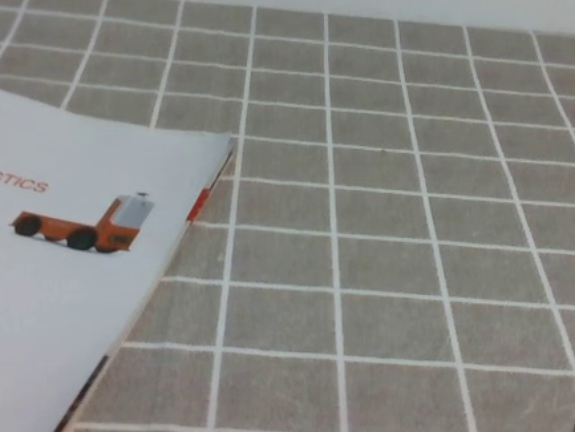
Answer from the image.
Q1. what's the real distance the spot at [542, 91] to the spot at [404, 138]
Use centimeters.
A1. Looks like 12.4 centimeters.

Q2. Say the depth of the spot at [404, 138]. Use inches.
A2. Maybe 18.4 inches.

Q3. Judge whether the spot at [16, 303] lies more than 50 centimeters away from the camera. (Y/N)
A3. N

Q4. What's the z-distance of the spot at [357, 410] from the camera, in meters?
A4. The camera is 0.302 meters from the spot at [357, 410].

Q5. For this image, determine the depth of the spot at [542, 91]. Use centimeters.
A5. Its depth is about 53.1 centimeters.

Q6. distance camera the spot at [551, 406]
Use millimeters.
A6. 314 millimeters from the camera.

